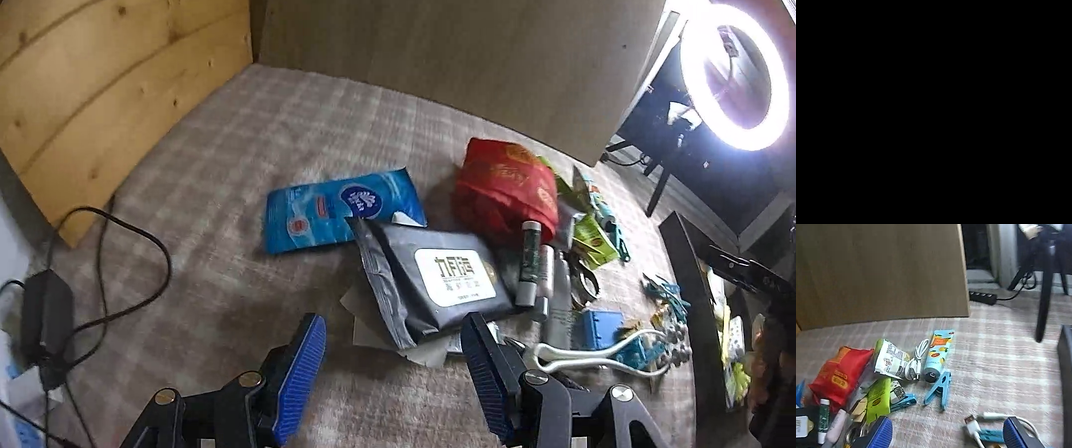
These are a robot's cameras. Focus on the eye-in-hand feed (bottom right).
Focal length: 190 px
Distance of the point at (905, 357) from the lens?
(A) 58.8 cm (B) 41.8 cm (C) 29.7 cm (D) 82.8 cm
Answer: C
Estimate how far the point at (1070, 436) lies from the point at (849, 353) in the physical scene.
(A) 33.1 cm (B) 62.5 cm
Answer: A
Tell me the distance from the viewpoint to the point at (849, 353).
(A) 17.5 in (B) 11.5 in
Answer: B
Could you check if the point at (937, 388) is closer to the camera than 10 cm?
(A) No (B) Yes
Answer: A
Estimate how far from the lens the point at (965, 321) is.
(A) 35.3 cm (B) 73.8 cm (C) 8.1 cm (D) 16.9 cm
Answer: A
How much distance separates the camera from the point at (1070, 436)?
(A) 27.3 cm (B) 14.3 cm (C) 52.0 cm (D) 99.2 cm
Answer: B
